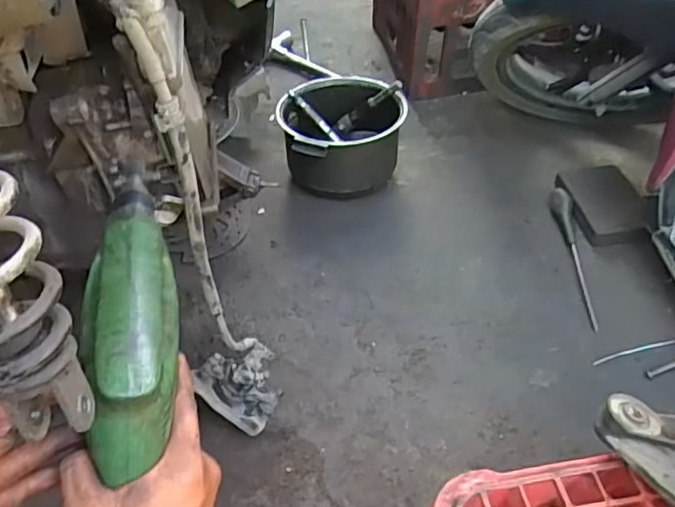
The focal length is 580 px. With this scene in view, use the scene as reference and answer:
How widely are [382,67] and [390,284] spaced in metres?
0.717

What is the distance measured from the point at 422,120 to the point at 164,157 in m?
0.874

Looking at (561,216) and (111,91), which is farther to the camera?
(561,216)

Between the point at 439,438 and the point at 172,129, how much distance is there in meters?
0.545

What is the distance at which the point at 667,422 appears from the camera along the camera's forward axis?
0.488 m

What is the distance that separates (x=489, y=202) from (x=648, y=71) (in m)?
0.327

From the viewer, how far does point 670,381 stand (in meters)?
0.847

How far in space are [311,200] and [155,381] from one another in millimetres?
810

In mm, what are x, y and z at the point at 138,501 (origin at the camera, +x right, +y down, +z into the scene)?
(-113, 140, 323)

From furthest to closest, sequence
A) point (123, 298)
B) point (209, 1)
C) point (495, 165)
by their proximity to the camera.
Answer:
point (495, 165) → point (209, 1) → point (123, 298)

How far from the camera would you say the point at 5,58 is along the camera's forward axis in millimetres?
485

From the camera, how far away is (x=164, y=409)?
333 mm

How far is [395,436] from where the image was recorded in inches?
30.97

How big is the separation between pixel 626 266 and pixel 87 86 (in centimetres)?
85.0

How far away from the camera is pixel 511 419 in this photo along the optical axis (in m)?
0.809

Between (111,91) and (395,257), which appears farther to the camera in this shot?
(395,257)

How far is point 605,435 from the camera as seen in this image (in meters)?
0.491

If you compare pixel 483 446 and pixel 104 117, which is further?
pixel 483 446

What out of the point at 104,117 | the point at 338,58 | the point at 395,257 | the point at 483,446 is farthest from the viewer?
the point at 338,58

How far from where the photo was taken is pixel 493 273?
982mm

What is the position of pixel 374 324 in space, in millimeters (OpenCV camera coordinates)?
(57, 111, 914)

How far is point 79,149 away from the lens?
1.672 feet

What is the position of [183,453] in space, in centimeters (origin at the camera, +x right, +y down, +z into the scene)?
(-9.3, 12.0, 34.6)
